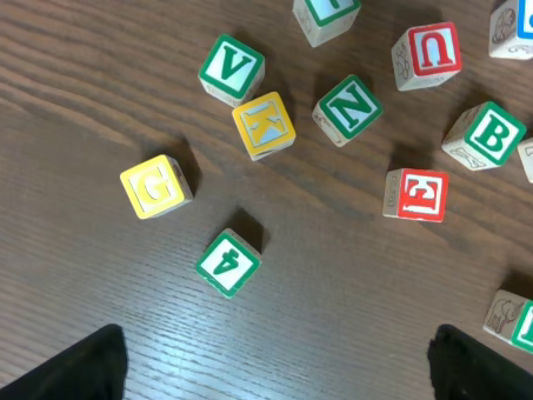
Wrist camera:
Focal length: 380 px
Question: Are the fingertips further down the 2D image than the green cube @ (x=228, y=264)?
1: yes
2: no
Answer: 1: yes

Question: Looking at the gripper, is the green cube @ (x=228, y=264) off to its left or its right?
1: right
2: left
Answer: 2: left

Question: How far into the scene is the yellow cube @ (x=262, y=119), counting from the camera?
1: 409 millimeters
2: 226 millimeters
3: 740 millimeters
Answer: 2: 226 millimeters

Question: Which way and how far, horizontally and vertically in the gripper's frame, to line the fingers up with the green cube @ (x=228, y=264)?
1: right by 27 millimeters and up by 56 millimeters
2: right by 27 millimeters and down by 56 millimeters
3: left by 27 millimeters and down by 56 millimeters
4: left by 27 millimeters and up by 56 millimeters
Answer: 3: left by 27 millimeters and down by 56 millimeters

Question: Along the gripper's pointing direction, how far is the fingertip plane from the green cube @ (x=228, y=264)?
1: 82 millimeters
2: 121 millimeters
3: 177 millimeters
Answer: 2: 121 millimeters

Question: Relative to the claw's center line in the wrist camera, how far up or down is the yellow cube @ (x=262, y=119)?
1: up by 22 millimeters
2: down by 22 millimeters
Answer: 1: up by 22 millimeters

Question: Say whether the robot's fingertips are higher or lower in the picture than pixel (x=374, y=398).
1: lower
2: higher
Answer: 2: higher

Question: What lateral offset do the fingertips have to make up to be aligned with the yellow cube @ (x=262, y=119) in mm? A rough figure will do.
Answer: Left by 7 millimeters.

